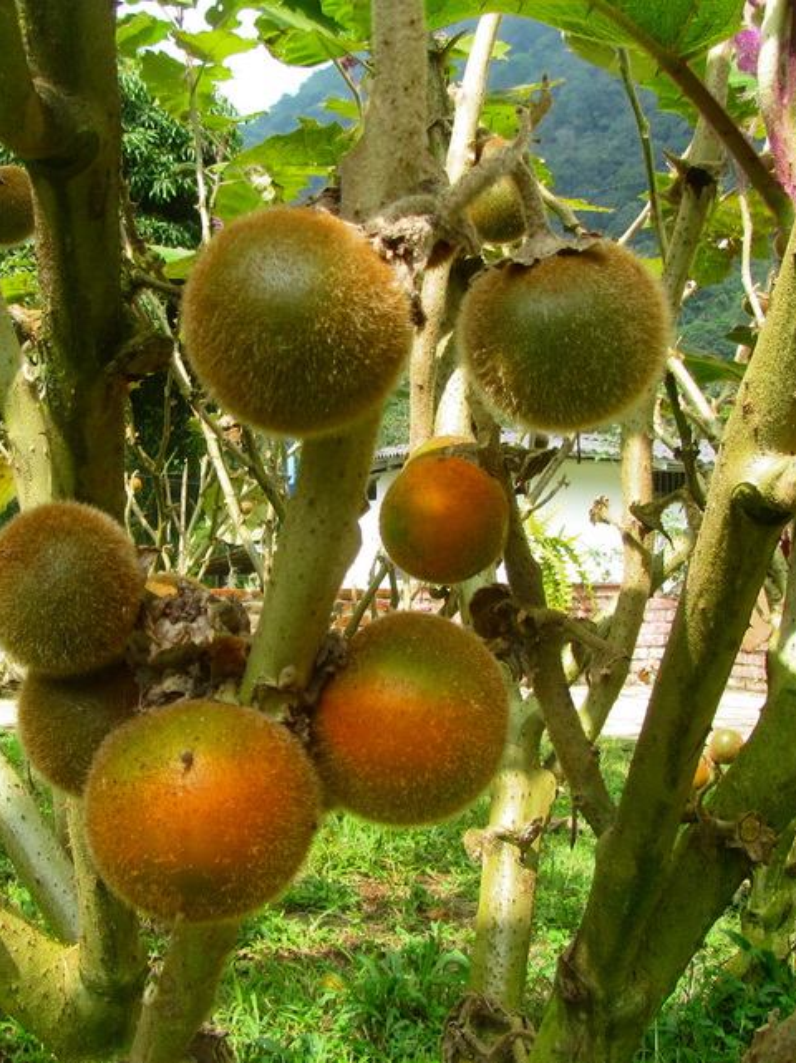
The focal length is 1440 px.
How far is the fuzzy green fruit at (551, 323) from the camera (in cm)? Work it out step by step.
Opposite edges: (458, 333), (669, 333)
Actual span ≈ 5.6 cm
Span in pixels = 669 - 458 = 211 px
Distance = focal length * actual span / span in pixels = 1440 * 5.6 / 211 = 38.2 cm
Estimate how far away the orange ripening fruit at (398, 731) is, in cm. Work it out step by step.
Opposite edges: (410, 611), (410, 825)
Actual span ≈ 5.4 cm
Span in pixels = 825 - 611 = 214 px
Distance = focal length * actual span / span in pixels = 1440 * 5.4 / 214 = 36.3 cm
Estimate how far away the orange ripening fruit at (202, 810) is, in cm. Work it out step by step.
Opposite edges: (85, 810), (321, 810)
Actual span ≈ 5.5 cm
Span in pixels = 321 - 85 = 236 px
Distance = focal length * actual span / span in pixels = 1440 * 5.5 / 236 = 33.6 cm
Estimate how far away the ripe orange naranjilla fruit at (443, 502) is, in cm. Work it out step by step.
Opposite edges: (443, 437), (443, 585)
Actual span ≈ 4.2 cm
Span in pixels = 585 - 437 = 148 px
Distance = focal length * actual span / span in pixels = 1440 * 4.2 / 148 = 40.9 cm
